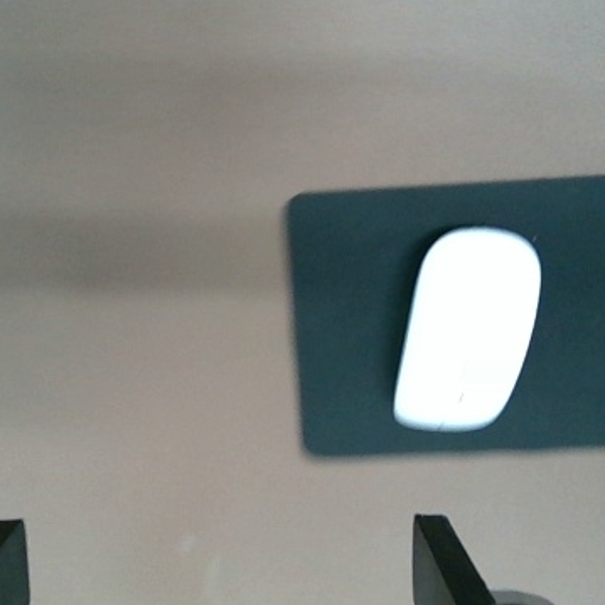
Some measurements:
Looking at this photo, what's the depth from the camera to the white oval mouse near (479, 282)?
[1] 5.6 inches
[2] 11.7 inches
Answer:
2
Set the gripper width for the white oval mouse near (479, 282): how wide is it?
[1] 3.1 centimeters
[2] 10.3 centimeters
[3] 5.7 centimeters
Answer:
3
